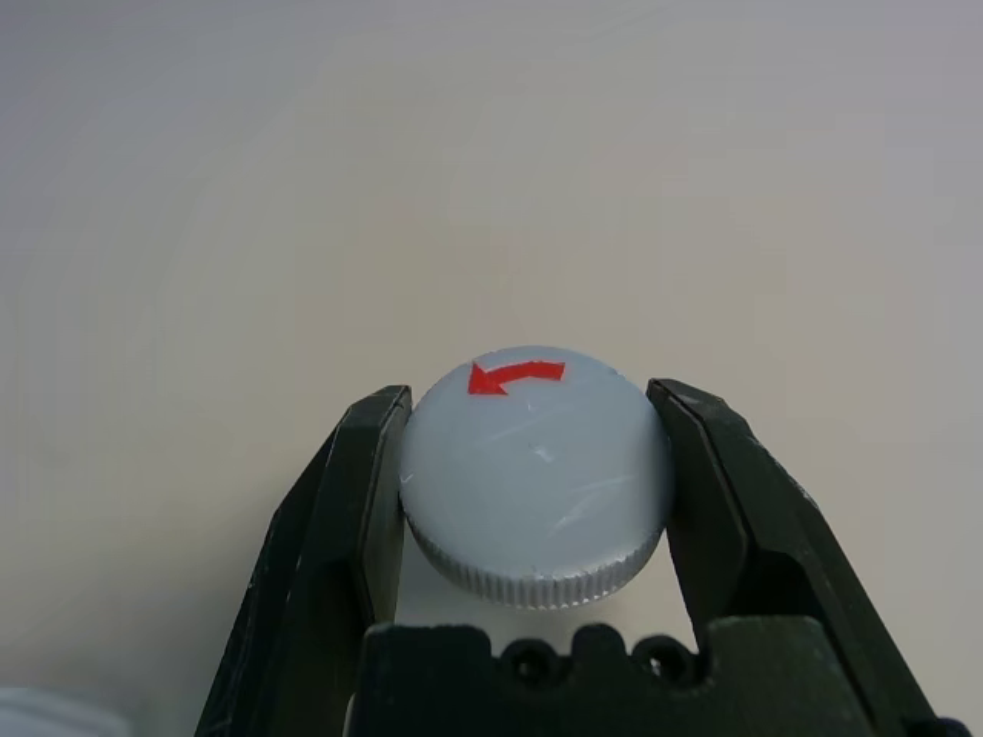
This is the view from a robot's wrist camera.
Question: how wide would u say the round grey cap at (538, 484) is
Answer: 4.6 centimeters

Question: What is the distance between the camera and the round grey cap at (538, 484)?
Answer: 10.0 centimeters

